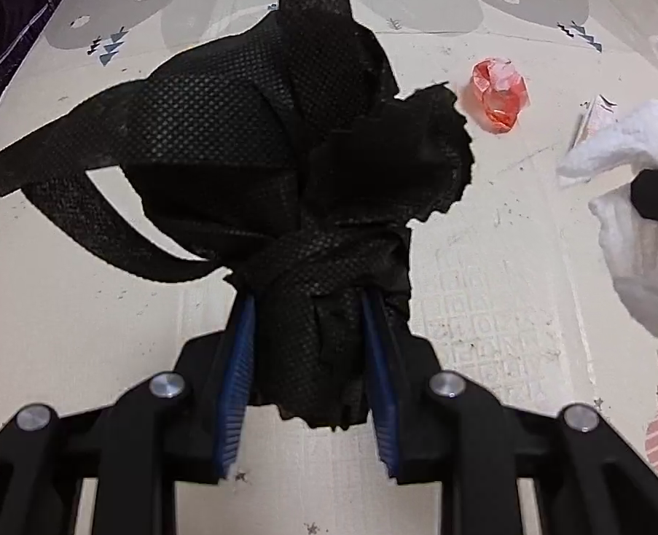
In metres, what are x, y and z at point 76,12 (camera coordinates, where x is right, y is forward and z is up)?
(-0.471, 0.631, 0.453)

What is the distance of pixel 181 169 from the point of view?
98mm

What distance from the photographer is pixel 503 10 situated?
635 millimetres

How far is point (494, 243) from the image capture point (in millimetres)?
456

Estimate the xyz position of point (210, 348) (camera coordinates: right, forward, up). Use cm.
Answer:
(-2.5, 9.3, -1.8)

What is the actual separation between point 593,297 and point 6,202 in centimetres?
70.3

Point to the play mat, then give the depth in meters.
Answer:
(174, 314), 0.411 meters

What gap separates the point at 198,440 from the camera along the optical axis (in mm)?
71

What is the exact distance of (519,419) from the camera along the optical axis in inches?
3.00

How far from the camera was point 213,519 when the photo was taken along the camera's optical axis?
33.7 centimetres

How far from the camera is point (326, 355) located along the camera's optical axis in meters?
0.11

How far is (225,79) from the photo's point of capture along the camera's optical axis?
0.09 metres

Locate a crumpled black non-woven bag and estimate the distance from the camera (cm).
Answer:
[305,154], 10.1 cm

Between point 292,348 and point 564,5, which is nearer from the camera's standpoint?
point 292,348

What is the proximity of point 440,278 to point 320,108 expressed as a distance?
1.183ft

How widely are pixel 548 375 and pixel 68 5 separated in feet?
3.17

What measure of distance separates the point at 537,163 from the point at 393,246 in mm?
469

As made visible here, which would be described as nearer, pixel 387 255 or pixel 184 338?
pixel 387 255

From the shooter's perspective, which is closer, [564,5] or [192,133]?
[192,133]
